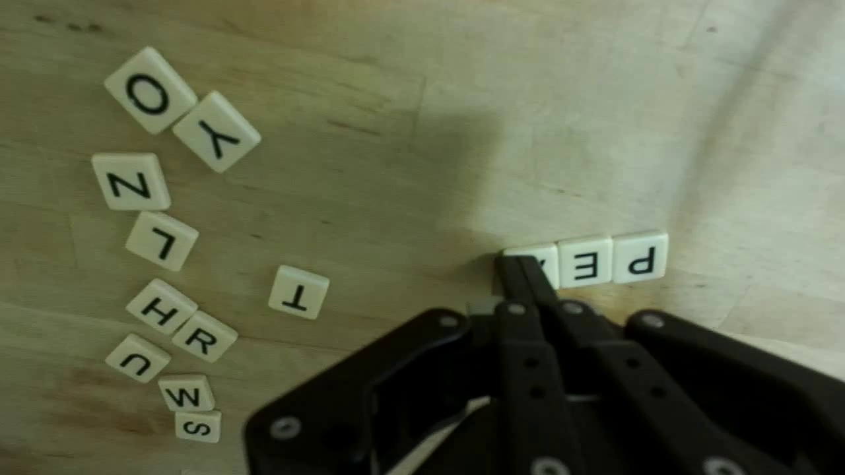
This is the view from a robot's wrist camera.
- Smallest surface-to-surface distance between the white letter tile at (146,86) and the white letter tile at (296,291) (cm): 6
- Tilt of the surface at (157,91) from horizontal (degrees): 2
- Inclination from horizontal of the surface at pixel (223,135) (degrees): 2
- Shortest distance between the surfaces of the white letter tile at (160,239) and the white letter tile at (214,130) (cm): 3
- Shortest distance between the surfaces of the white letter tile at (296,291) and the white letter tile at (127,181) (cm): 4
